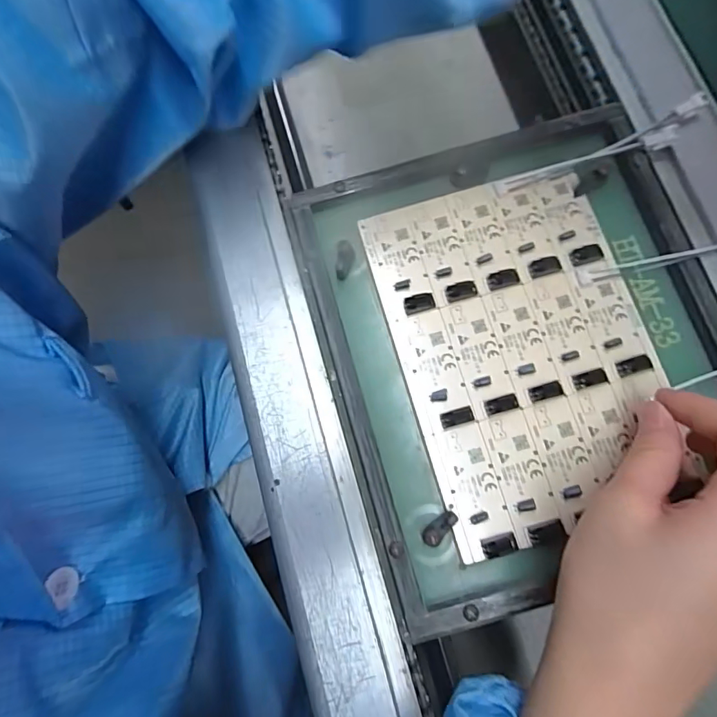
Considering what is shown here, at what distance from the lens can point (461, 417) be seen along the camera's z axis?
239mm

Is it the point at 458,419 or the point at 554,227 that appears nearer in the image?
the point at 458,419

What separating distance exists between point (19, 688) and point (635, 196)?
0.391m

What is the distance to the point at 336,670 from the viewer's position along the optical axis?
21.2 centimetres

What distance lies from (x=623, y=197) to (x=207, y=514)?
40.8 centimetres

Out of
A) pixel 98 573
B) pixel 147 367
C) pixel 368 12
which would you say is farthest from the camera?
pixel 147 367

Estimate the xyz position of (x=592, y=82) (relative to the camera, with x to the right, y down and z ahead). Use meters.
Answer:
(0.147, -0.173, 0.287)

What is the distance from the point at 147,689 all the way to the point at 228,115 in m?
0.316

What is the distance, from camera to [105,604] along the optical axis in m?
0.252

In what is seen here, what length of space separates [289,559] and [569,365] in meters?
0.176

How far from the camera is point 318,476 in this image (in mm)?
231

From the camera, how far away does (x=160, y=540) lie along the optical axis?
0.898ft

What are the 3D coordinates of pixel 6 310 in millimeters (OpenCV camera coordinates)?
(-161, -22, 208)

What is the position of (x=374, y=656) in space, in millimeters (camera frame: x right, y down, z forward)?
(7, 139, 212)

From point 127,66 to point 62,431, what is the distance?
0.543ft

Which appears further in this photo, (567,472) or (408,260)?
(408,260)

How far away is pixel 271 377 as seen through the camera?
0.796 feet

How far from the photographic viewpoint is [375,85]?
0.432m

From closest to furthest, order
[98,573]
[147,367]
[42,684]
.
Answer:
[42,684]
[98,573]
[147,367]

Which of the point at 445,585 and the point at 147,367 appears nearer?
the point at 445,585

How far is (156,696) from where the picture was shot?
243mm

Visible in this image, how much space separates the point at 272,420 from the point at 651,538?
0.560 ft

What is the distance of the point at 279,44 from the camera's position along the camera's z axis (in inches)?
8.04
